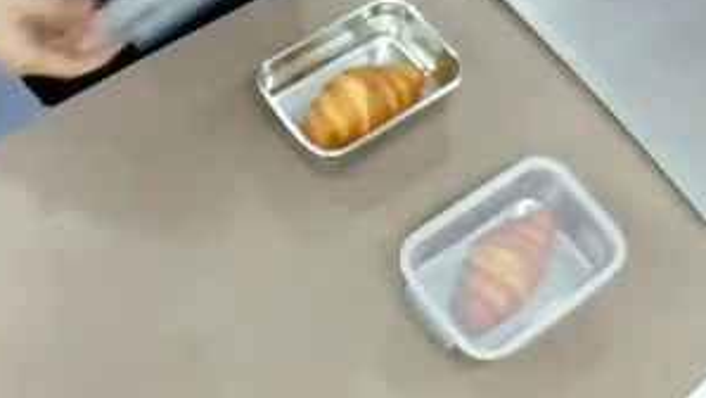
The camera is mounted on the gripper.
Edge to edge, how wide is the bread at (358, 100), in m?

Just about 0.063 metres.

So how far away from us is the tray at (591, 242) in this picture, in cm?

The tray at (591, 242) sits about 76.7 centimetres away.

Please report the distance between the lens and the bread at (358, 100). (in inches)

That's 31.8 inches.

